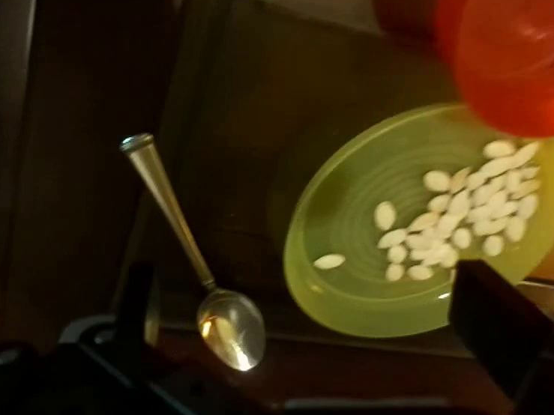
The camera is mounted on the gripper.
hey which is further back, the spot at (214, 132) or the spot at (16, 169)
The spot at (214, 132).
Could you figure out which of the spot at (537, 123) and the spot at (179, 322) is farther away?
The spot at (179, 322).
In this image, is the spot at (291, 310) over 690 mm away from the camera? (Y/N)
N.
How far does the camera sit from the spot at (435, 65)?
397 mm.
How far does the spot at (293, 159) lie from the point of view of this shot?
413 mm.
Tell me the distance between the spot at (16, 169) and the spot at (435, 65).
284 mm.
